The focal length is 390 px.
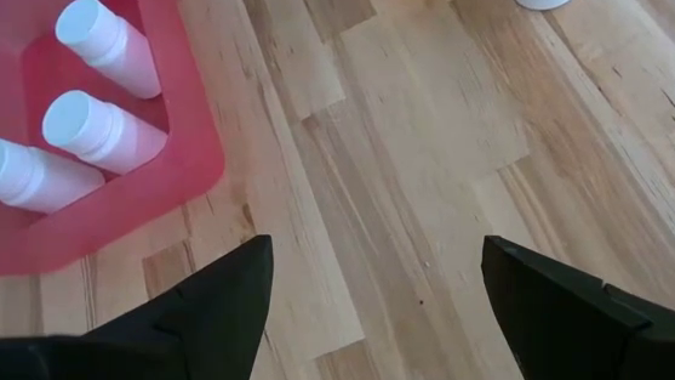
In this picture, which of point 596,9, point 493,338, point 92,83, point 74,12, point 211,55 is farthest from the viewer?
point 92,83

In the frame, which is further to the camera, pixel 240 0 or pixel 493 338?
pixel 240 0

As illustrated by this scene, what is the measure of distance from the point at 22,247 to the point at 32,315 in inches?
2.96

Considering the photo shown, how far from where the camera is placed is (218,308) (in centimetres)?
7.0

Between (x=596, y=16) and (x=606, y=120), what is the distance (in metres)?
0.068

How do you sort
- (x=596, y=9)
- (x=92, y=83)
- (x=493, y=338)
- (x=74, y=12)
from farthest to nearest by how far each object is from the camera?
(x=92, y=83)
(x=74, y=12)
(x=596, y=9)
(x=493, y=338)

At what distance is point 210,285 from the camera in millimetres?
74

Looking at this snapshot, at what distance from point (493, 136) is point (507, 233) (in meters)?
0.057

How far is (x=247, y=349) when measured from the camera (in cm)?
8.7

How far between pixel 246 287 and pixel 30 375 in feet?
0.157

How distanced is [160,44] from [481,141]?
0.210 meters

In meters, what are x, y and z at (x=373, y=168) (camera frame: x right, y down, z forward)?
(0.023, -0.014, 0.243)

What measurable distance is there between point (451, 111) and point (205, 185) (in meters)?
0.168

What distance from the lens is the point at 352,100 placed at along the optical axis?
260 millimetres

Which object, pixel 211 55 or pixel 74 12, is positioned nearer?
pixel 74 12

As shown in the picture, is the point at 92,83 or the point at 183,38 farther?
the point at 92,83

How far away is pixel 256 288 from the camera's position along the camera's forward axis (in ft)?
0.294

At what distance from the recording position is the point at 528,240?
0.206 metres

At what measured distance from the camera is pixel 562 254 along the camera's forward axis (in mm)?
199

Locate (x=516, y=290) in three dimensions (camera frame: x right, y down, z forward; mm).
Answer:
(41, 23, 88)

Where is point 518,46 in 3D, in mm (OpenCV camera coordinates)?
(111, -88, 236)

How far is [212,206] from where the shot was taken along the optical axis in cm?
27.0

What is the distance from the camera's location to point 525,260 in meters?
0.087
